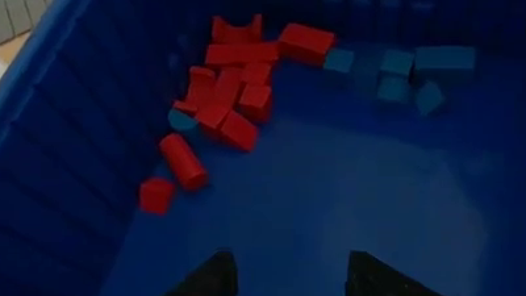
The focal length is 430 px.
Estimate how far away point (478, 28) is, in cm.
43.7
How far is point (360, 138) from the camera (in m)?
0.454
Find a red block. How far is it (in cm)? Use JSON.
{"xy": [305, 42], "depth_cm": 48.3}
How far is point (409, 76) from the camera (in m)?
0.461
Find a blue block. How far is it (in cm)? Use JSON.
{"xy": [430, 95], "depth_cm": 44.6}
